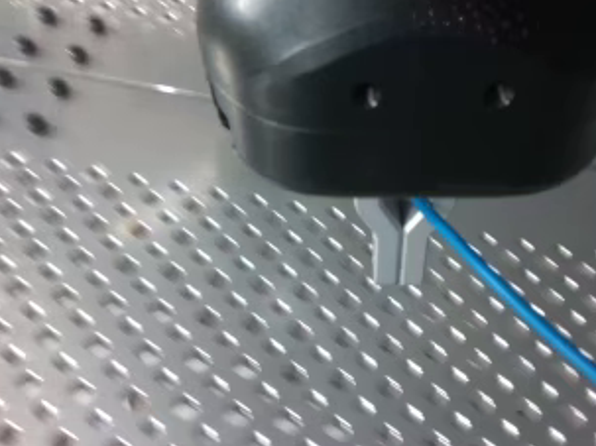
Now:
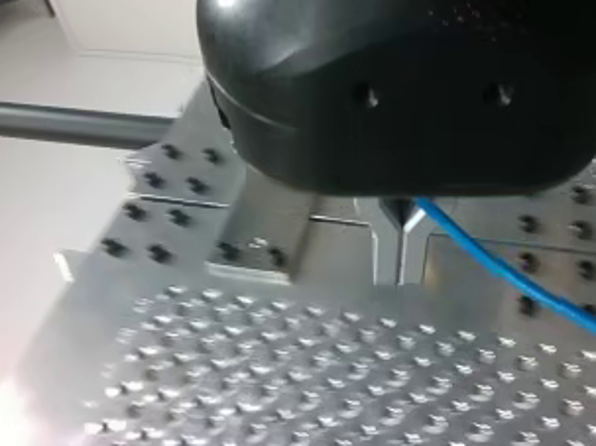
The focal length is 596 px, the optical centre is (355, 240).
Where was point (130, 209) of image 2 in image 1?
out of view
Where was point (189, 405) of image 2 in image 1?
out of view
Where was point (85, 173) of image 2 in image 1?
out of view
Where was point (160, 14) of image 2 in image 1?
out of view
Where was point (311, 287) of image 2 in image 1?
out of view
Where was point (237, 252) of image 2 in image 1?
out of view
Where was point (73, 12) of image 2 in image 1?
out of view
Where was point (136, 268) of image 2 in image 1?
out of view
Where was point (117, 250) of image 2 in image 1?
out of view
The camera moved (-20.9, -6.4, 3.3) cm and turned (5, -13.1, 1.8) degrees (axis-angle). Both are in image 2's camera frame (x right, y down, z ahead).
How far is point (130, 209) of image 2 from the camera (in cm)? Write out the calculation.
Match in image 1: out of view, so can't triangulate
Depth by eye: about 37.9 cm
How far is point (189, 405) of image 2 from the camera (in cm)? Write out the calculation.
Match in image 1: out of view, so can't triangulate
Depth by eye: about 28.6 cm
